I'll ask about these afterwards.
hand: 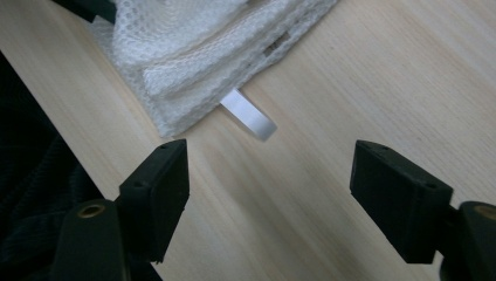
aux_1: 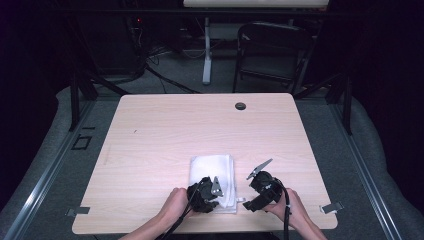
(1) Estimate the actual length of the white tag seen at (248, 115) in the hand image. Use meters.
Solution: 0.030
